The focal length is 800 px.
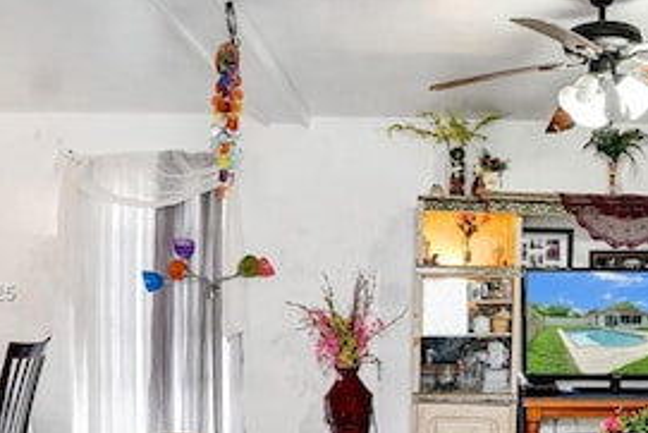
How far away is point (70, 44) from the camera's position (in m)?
4.21

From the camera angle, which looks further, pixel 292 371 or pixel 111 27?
pixel 292 371

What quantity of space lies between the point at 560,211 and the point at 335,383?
1716 mm

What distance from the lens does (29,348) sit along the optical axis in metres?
4.64

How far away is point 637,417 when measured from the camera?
3.35m

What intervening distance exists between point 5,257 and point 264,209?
1764 millimetres

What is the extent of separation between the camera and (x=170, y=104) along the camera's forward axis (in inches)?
210

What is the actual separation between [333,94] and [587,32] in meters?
2.05

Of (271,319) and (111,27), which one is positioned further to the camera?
(271,319)

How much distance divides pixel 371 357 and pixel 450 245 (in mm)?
877

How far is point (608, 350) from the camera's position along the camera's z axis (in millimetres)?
4771

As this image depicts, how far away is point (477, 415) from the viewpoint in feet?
15.1

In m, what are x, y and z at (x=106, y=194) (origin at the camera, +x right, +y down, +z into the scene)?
(-1.36, -0.12, 5.55)

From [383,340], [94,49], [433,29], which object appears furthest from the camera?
[383,340]

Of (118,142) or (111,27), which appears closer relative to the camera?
(111,27)

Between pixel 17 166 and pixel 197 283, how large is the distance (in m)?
1.42

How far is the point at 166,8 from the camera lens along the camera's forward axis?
336cm

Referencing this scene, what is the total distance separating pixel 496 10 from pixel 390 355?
2523mm

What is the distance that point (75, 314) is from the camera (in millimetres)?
5548

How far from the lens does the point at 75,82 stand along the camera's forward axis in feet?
16.2

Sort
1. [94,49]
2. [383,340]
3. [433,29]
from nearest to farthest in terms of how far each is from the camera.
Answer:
1. [433,29]
2. [94,49]
3. [383,340]

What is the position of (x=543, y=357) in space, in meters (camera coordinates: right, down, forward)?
(1.38, 0.89, 4.81)

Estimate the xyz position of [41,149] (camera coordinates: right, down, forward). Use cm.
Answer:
(-180, -41, 573)
